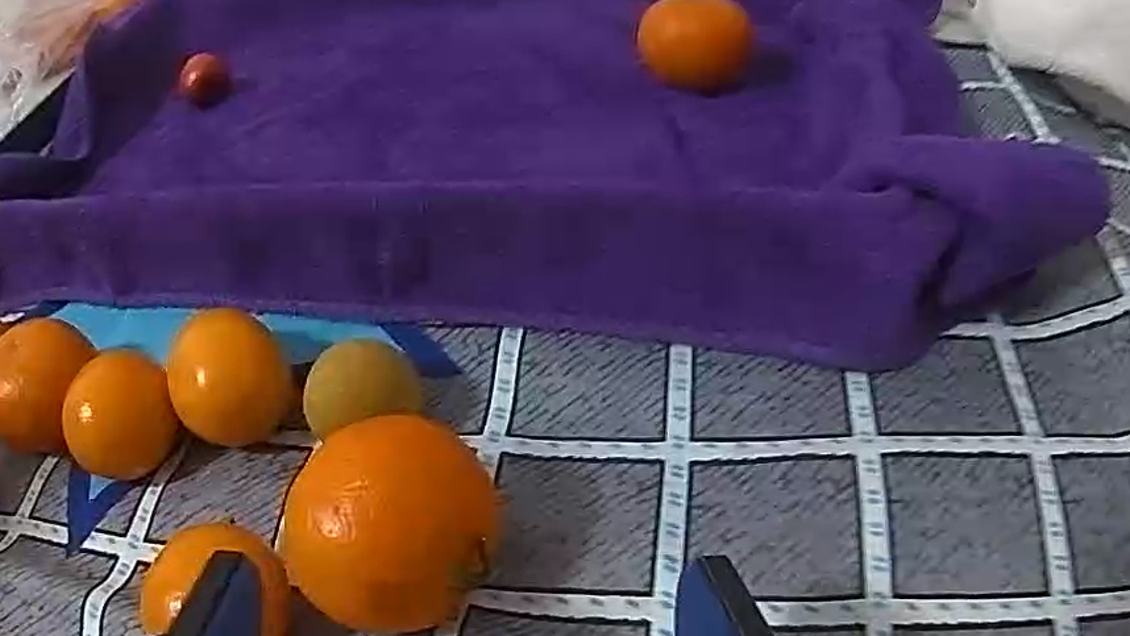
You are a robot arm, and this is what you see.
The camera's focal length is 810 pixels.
### When painting this scene from back to front, would the smaller orange @ 697,38 be painted before the large orange @ 389,532?
Options: yes | no
yes

### If you subtract the horizontal image position of the smaller orange @ 697,38 from that of the large orange @ 389,532, measured from the left edge, is the result positive?
Options: yes | no
no

### On a slide of this picture viewed from its reverse side, which way from the smaller orange @ 697,38 is the large orange @ 389,532, right or left?
Options: right | left
right

